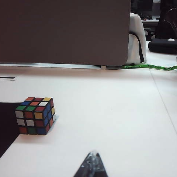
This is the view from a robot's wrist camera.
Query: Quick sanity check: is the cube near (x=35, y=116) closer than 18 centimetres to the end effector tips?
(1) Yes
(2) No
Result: 2
